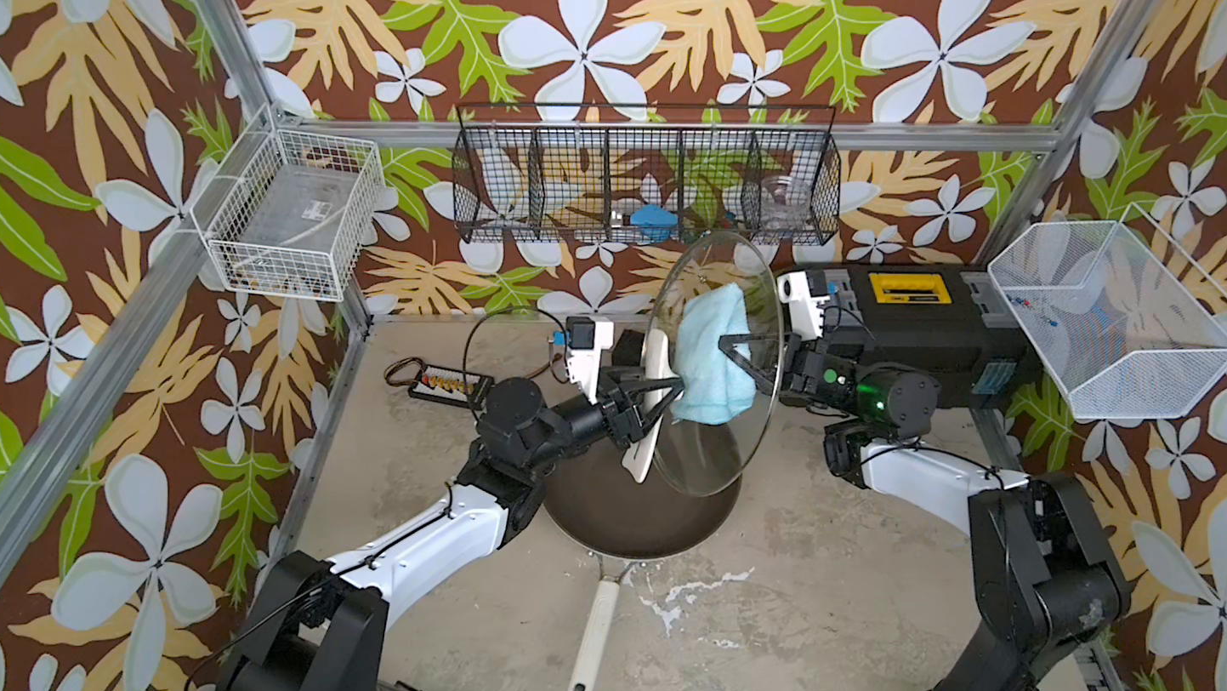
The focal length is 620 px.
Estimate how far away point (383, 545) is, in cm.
51.2
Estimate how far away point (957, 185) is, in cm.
104.2
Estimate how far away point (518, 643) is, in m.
0.849
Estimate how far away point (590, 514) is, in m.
0.943
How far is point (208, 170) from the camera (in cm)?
80.8
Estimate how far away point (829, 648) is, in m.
0.847
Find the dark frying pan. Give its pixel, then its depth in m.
(622, 519), 0.907 m
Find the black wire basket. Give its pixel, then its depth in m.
(610, 174), 0.986 m
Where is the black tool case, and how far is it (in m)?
(957, 321), 0.999 m
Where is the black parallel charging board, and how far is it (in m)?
(435, 384), 1.108 m
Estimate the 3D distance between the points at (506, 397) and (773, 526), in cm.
52.5
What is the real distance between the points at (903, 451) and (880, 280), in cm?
48.3
